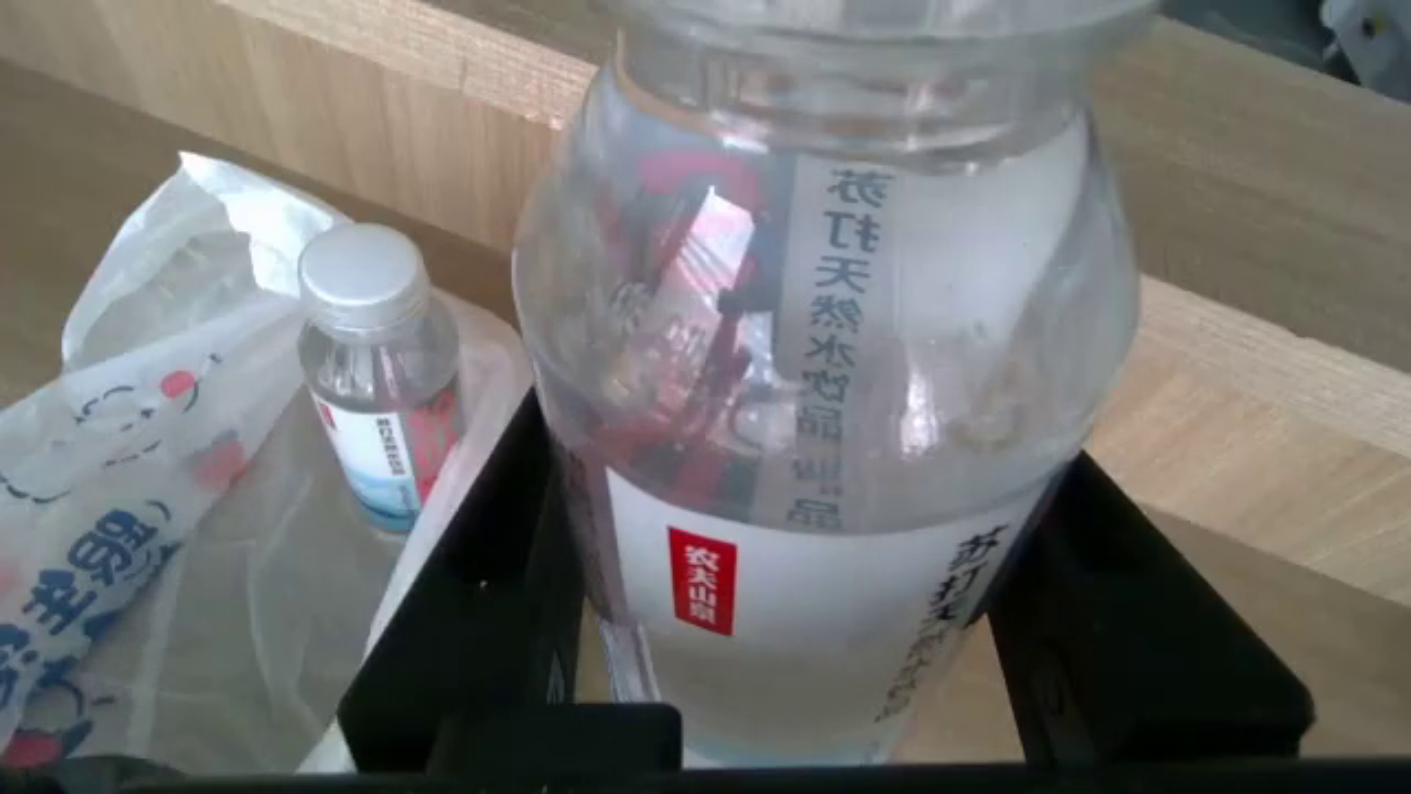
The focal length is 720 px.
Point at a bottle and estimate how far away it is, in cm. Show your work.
Location: (380, 345)
Opposite edges: (317, 402), (456, 343)
Span in pixels = √((456 − 317)² + (402 − 343)²) = 151 px
Actual span ≈ 5.7 cm
Depth = focal length × actual span ÷ span in pixels = 720 × 5.7 ÷ 151 = 27.2 cm
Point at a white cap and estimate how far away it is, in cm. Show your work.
Location: (364, 285)
Opposite edges: (364, 223), (364, 329)
Span in pixels = 329 − 223 = 106 px
Actual span ≈ 4.0 cm
Depth = focal length × actual span ÷ span in pixels = 720 × 4.0 ÷ 106 = 27.2 cm
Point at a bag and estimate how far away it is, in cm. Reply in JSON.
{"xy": [164, 444], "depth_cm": 34.8}
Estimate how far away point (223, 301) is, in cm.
36.0
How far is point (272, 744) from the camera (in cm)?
31.2
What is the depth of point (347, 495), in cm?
38.0
